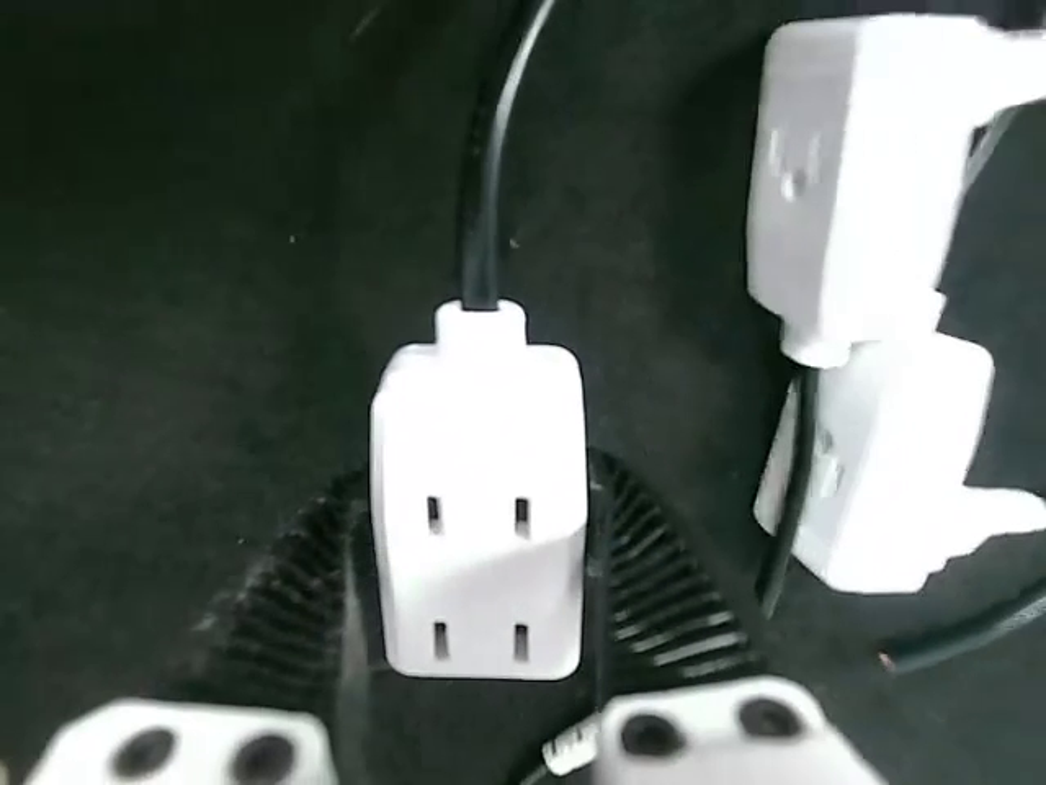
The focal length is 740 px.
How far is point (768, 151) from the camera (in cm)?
13.3
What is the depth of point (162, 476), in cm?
13.6
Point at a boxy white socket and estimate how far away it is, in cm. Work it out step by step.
Position in the image: (479, 411)
Opposite edges: (371, 490), (587, 490)
Size in the image = 587 - 371 = 216 px
Real size ~ 3.1 cm
Depth = focal length * real size / size in the image = 740 * 3.1 / 216 = 10.6 cm
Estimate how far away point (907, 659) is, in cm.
20.6
